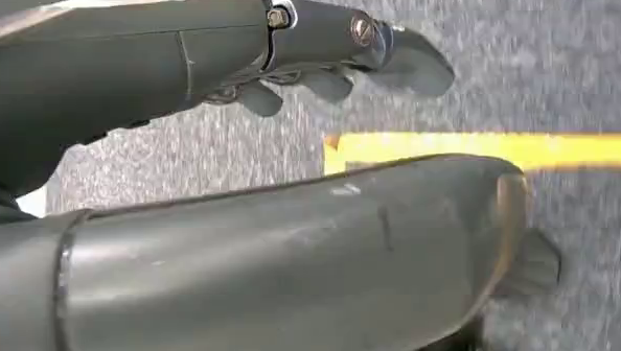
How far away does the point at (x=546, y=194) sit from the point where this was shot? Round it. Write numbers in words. fifty-six centimetres
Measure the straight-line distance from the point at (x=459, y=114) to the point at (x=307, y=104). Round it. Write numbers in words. twenty-eight centimetres
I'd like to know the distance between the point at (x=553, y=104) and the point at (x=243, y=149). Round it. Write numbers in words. fifty-seven centimetres
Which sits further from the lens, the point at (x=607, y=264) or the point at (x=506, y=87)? the point at (x=506, y=87)
